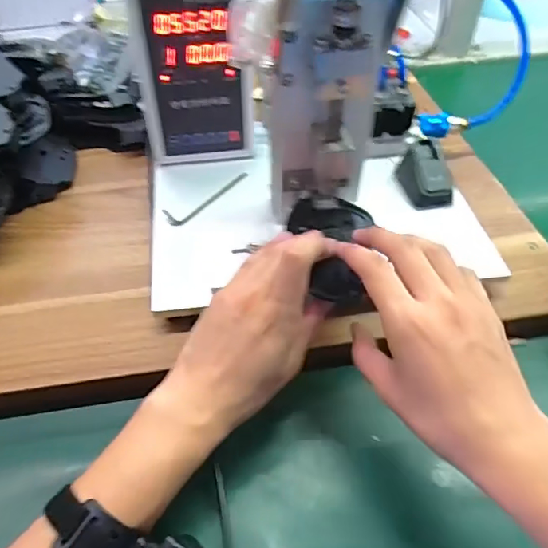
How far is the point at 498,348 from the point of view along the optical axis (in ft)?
0.983

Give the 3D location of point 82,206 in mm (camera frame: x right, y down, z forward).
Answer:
(-209, -73, 541)

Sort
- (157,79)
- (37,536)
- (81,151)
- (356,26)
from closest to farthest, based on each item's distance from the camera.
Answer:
(37,536) → (356,26) → (157,79) → (81,151)

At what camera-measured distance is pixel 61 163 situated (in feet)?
1.889

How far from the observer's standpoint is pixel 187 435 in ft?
1.034

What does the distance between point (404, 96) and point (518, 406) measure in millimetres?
348

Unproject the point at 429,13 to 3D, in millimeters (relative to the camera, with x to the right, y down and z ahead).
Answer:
(265, -447, 905)

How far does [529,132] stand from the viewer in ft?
3.953

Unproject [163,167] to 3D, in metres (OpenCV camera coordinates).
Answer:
(-0.120, -0.115, 0.546)

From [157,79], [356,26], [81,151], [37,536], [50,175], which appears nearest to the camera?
[37,536]

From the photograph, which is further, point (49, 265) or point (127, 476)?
point (49, 265)

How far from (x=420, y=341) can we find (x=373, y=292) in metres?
0.041

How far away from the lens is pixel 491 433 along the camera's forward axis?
278 mm

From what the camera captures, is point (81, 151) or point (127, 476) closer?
point (127, 476)

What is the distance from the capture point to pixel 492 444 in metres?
0.277

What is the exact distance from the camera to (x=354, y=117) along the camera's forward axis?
0.380 metres

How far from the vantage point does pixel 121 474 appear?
29.7 cm

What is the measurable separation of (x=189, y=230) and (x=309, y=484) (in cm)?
25.2

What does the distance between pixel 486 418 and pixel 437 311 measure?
0.209 feet

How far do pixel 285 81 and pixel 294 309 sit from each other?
6.55 inches

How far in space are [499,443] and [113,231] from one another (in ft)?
1.321

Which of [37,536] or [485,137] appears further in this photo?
[485,137]

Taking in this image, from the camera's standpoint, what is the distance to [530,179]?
4.049ft
